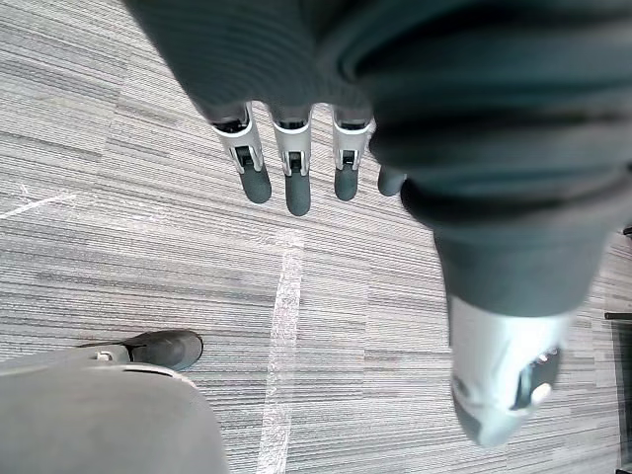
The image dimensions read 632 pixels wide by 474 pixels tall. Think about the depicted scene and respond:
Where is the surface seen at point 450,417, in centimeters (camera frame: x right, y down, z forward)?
(30.4, 41.5, 72.1)

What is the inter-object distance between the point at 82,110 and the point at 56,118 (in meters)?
0.04

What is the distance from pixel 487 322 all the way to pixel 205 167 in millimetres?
579

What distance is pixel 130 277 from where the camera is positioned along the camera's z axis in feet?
1.60

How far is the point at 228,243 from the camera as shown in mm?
556

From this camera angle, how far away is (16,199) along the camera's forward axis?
0.44m

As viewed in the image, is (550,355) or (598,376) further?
(598,376)

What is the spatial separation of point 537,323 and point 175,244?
0.55 meters

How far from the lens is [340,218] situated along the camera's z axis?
2.188 feet

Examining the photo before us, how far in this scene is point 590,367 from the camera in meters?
1.00

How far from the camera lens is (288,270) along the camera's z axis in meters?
0.60

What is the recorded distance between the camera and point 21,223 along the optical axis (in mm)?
442

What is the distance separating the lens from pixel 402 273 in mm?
718

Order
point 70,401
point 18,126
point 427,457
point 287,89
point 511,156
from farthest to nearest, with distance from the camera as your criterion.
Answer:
1. point 427,457
2. point 18,126
3. point 70,401
4. point 287,89
5. point 511,156

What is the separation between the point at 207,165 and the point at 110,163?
152mm

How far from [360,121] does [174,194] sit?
0.50 meters

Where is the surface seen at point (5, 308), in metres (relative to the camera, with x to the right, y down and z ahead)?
(-0.454, 0.090, 0.420)

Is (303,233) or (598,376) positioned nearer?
(303,233)

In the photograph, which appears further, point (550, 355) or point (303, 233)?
point (303, 233)

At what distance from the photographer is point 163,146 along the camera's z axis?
0.54 metres

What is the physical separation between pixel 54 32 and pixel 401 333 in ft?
2.84

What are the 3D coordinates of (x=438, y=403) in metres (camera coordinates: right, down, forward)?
(0.272, 0.376, 0.712)

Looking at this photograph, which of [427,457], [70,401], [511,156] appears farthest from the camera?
[427,457]
